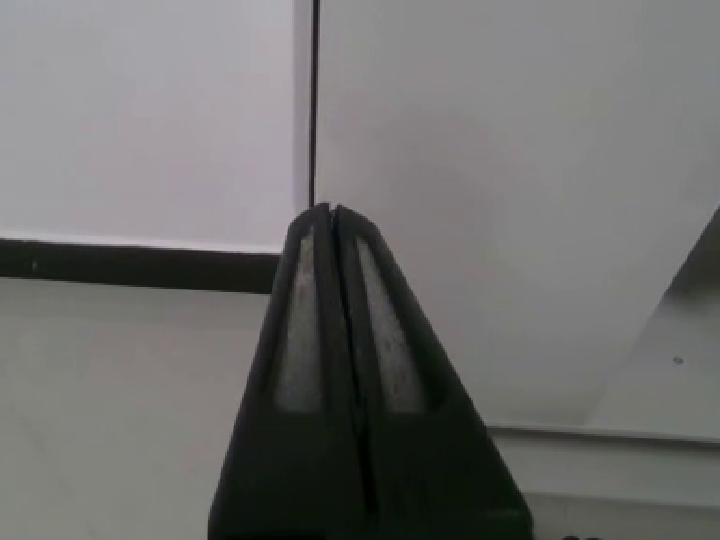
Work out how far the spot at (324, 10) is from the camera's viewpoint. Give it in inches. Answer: 10.9 inches
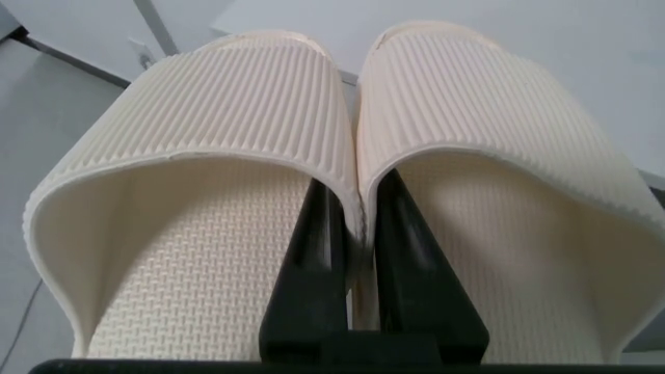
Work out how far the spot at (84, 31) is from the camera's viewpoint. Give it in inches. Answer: 29.6 inches
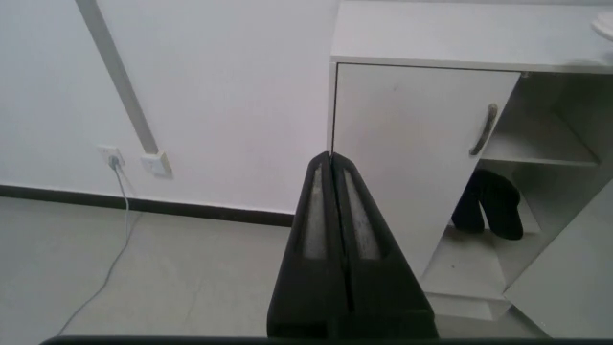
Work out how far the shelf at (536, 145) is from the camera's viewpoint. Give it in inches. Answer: 22.5 inches
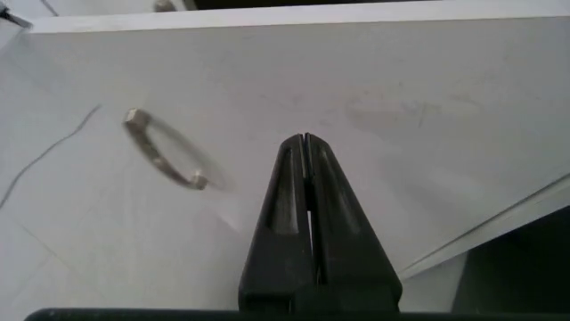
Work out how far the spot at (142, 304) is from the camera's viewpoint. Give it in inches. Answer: 32.1 inches
